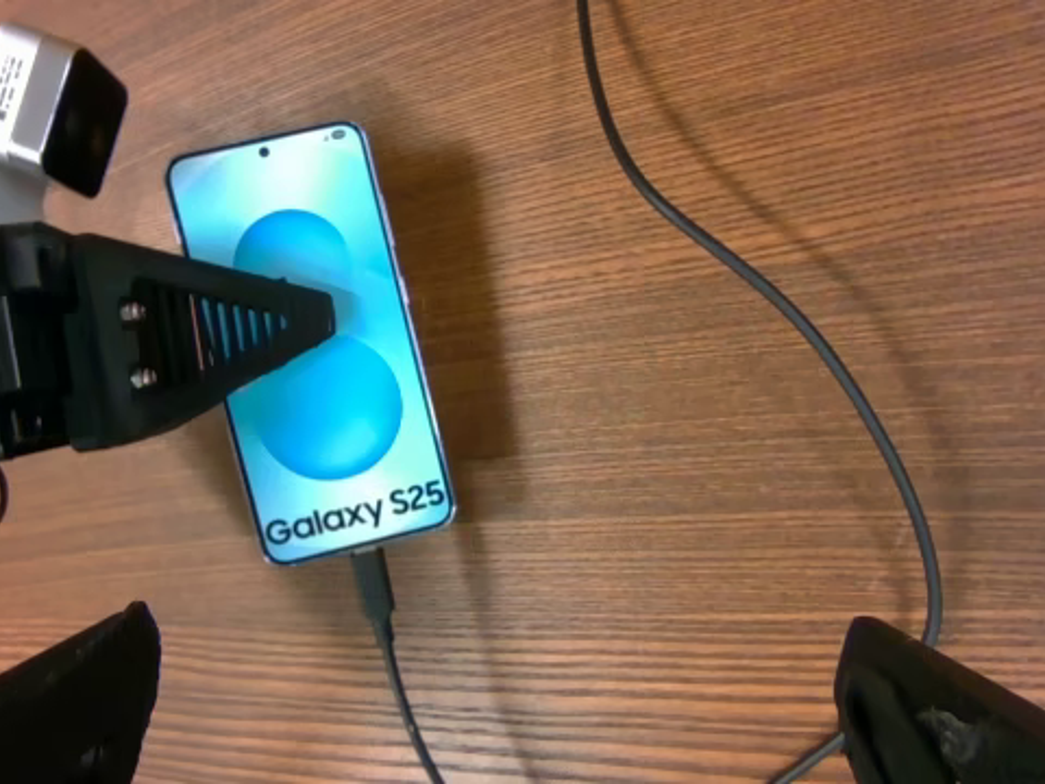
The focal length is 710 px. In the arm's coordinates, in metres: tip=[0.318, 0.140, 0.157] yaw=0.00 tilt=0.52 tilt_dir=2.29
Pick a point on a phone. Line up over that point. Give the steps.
Phone: at (275, 197)
Where the gripper would land: (667, 470)
Offset right in the picture ~ -0.123 m
Offset up in the picture ~ 0.093 m
Picture right, in the arm's axes = (cos(yaw), sin(yaw)) = (cos(0.00), sin(0.00)) = (1.000, 0.000)
Picture up, in the arm's axes = (-sin(yaw), cos(yaw)) = (0.000, 1.000)
Move = offset right * picture right + offset up * picture up = -0.123 * (1.000, 0.000) + 0.093 * (0.000, 1.000) = (-0.123, 0.093) m
New position = tip + move = (0.318, 0.140) + (-0.123, 0.093) = (0.195, 0.233) m
Length of the move = sqrt((-0.123)**2 + 0.093**2) = 0.154 m
Lined up before the move (within 0.02 m)? 0.154 >= 0.02, so no
